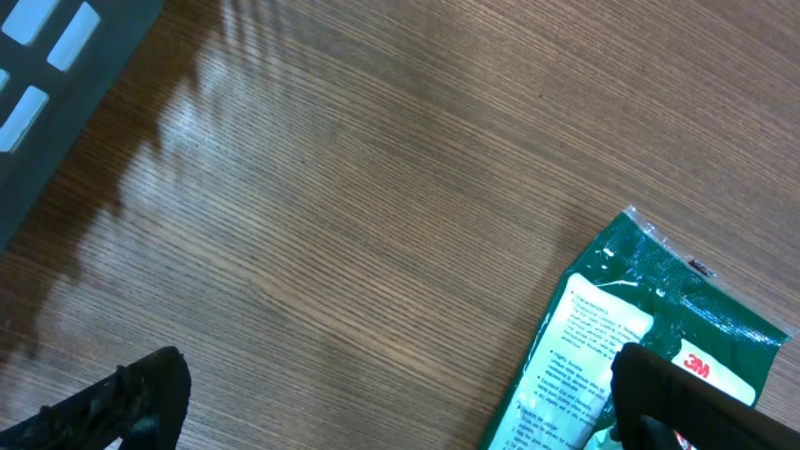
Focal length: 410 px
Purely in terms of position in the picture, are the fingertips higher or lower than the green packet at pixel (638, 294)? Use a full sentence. The fingertips are lower in the picture.
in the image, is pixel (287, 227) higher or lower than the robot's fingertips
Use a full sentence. Pixel (287, 227) is higher in the image.
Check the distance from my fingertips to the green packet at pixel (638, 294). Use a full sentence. Measured at the fingertips, my distance to the green packet at pixel (638, 294) is 0.186 m.
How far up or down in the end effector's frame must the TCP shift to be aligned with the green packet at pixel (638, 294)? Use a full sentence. The gripper's vertical error to the green packet at pixel (638, 294), expressed in its own frame, is 0.061 m down.
